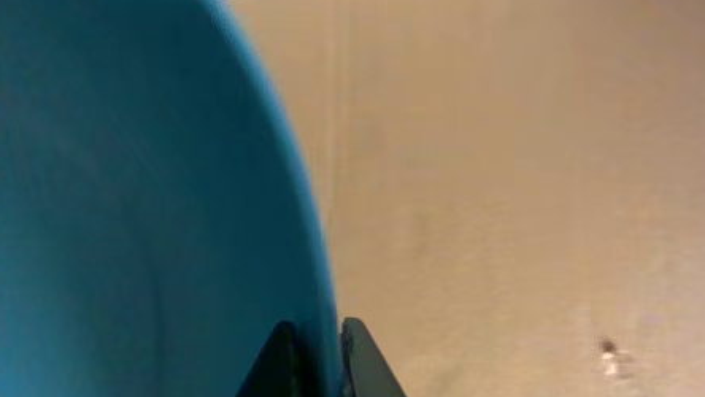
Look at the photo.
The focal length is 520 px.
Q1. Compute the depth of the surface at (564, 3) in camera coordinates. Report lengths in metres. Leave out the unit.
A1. 0.373

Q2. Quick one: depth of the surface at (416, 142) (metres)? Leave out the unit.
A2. 0.390

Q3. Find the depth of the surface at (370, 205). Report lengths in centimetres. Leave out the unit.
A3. 39.6

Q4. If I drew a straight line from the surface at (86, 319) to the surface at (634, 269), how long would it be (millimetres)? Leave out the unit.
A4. 329

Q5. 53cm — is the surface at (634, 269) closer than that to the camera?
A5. Yes

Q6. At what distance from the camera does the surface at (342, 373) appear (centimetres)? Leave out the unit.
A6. 7.6

